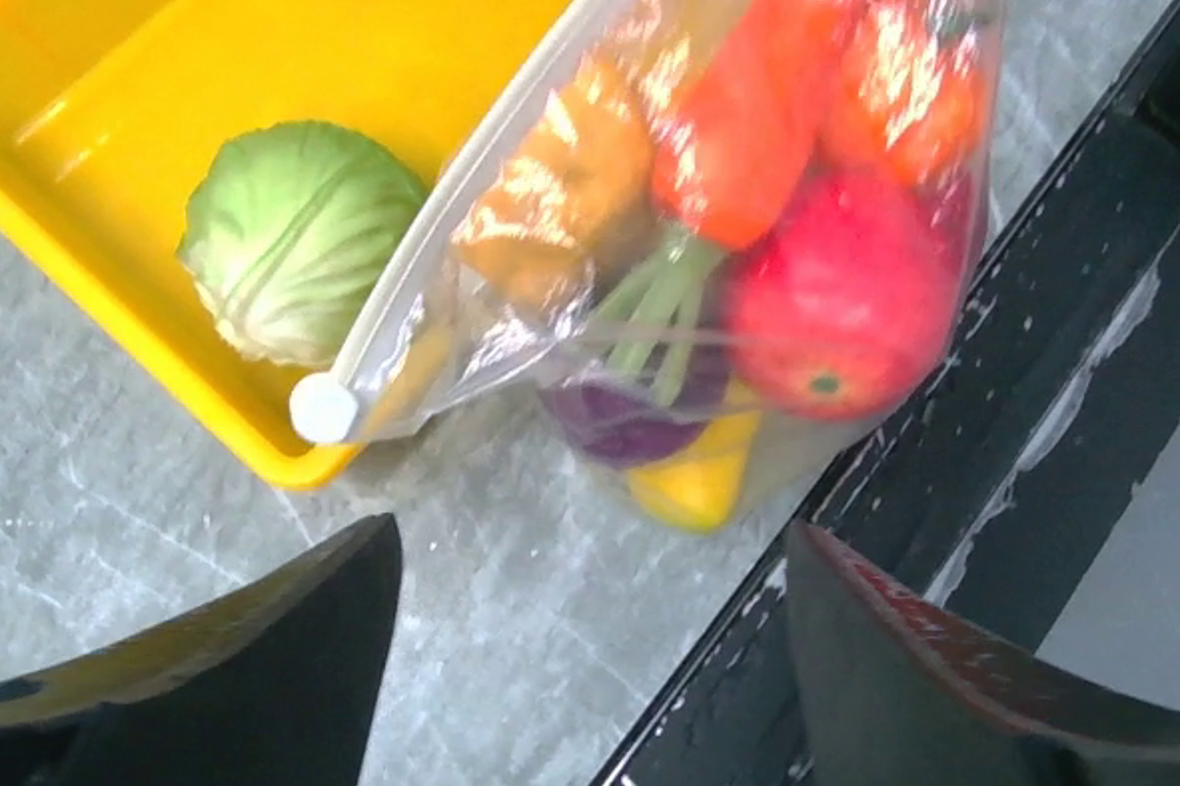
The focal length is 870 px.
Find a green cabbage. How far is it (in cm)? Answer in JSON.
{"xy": [304, 202], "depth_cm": 31.0}
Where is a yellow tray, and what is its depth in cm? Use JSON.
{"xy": [68, 82], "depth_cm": 39.5}
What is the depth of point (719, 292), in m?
0.256
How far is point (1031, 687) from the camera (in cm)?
7.9
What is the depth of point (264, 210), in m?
0.308
